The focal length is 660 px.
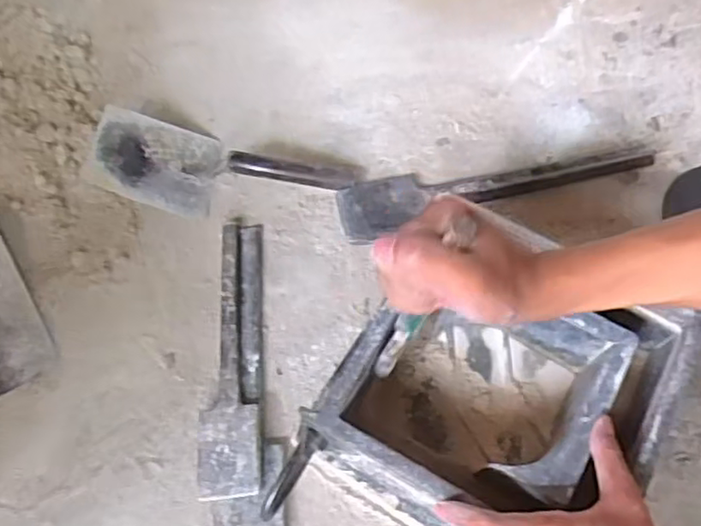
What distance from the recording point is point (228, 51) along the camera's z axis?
0.809 m

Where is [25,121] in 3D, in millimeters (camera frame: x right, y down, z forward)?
(-376, -163, 762)

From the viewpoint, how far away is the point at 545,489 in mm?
465

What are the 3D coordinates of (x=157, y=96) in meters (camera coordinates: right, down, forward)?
(-0.232, -0.200, 0.793)

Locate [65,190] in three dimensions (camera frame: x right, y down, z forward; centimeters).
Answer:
(-32.2, -8.2, 74.6)

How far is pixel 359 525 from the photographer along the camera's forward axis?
580 millimetres

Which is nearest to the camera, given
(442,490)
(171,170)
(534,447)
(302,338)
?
(442,490)

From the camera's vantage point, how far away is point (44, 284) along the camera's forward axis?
0.699m

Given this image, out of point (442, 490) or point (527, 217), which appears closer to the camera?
point (442, 490)

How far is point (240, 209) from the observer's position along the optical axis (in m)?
0.728

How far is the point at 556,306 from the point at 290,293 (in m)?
0.348

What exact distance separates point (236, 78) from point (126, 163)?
0.582ft

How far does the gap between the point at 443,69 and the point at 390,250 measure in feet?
1.581

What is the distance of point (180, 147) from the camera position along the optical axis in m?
0.745

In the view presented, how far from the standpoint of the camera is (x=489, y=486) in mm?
536

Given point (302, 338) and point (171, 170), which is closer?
point (302, 338)

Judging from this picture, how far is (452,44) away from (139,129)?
380mm

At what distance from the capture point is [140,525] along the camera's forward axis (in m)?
0.592

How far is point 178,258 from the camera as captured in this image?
0.710 meters

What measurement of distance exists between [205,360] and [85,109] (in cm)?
35.2

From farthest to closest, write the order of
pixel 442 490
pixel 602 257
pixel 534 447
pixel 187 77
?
pixel 187 77
pixel 534 447
pixel 442 490
pixel 602 257

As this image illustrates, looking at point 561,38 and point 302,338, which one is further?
point 561,38

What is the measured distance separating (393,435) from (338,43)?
485mm
